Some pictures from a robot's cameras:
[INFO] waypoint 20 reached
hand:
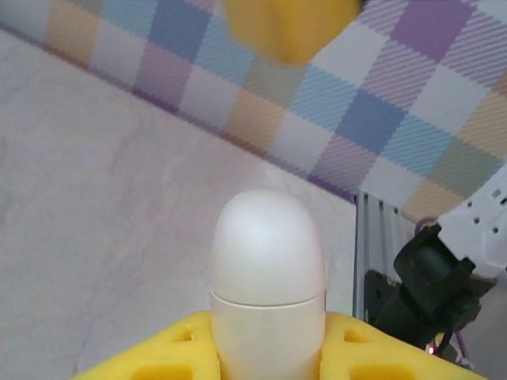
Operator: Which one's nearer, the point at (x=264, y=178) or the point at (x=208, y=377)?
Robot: the point at (x=208, y=377)
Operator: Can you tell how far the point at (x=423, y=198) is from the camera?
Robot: approximately 75.3 cm
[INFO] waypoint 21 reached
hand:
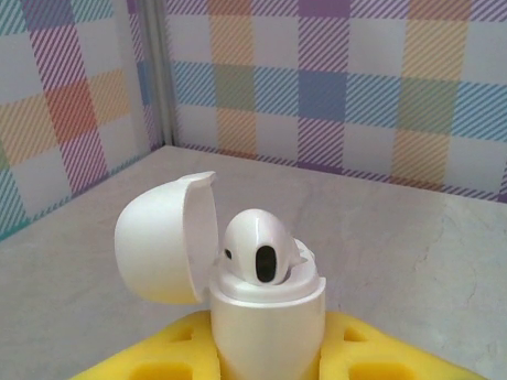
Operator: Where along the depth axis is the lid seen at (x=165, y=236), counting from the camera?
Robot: approximately 6.8 cm
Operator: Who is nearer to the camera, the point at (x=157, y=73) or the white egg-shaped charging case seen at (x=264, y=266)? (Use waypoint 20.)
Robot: the white egg-shaped charging case seen at (x=264, y=266)
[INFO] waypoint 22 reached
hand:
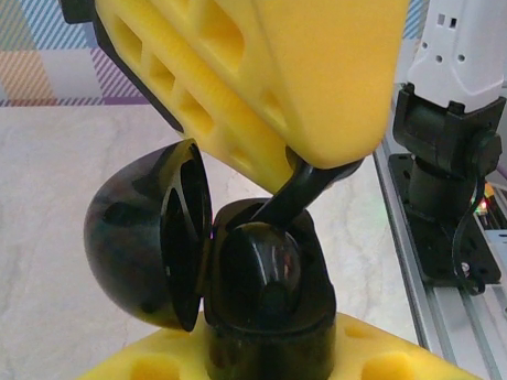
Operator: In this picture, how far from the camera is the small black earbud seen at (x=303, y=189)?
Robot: approximately 7.9 cm
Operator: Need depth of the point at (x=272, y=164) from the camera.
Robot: approximately 8.6 cm
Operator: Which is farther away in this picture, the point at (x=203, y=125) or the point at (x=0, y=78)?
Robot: the point at (x=0, y=78)
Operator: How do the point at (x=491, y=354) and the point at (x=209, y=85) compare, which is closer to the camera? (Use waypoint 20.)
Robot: the point at (x=491, y=354)
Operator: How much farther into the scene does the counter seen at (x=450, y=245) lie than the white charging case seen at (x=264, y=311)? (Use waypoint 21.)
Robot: approximately 48.3 cm
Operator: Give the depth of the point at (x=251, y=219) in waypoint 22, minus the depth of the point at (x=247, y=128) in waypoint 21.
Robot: -77.1 cm
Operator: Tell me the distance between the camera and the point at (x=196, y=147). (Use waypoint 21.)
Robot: approximately 93.3 cm
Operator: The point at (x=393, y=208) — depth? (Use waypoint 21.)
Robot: approximately 63.4 cm
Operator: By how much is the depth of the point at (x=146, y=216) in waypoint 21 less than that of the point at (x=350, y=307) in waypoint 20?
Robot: 45.0 cm
